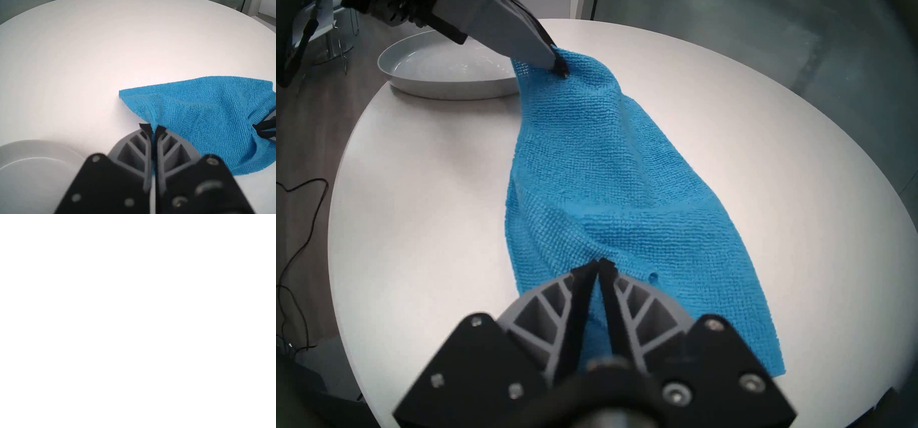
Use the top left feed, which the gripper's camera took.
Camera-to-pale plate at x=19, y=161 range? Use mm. 154 millimetres
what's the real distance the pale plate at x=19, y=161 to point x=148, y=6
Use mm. 510 millimetres
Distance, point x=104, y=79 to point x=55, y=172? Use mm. 138 millimetres
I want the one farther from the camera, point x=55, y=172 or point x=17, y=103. point x=17, y=103
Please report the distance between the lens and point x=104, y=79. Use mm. 234 millimetres
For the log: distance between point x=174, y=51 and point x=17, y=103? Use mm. 273 millimetres
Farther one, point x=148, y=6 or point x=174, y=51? point x=148, y=6
